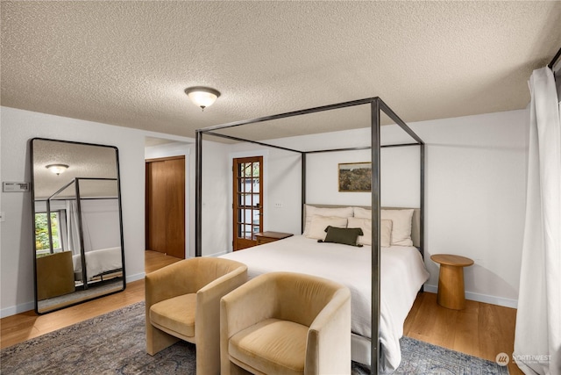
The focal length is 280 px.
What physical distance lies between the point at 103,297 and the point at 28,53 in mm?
2971

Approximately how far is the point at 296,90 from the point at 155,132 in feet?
9.16

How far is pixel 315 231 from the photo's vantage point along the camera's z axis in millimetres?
3963

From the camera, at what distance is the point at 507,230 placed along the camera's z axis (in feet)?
10.6

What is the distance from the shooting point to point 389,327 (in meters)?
2.03

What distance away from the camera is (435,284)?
366cm

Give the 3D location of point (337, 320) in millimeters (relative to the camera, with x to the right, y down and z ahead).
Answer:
(332, 782, 1619)

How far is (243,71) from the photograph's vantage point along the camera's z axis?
2174mm

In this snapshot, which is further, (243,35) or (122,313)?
(122,313)

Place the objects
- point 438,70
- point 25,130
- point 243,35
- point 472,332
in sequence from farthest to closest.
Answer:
point 25,130 → point 472,332 → point 438,70 → point 243,35

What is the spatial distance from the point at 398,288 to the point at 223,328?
154cm

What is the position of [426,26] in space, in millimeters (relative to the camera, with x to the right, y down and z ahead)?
(827, -909, 1562)

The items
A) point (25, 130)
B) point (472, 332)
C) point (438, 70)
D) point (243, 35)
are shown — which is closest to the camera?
point (243, 35)

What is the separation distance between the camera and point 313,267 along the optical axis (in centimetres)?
256

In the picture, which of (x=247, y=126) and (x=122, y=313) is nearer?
(x=122, y=313)

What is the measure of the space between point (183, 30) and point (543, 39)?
2.15 m

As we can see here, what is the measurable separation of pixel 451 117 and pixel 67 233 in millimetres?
5023

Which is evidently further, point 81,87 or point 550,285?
point 81,87

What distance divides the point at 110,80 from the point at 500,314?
14.8ft

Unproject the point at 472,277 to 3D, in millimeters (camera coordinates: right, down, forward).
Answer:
(2369, 1117, 3410)

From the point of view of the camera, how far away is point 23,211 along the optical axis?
3.17 meters

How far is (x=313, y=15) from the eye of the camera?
1.46m

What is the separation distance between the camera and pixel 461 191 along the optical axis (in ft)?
11.4
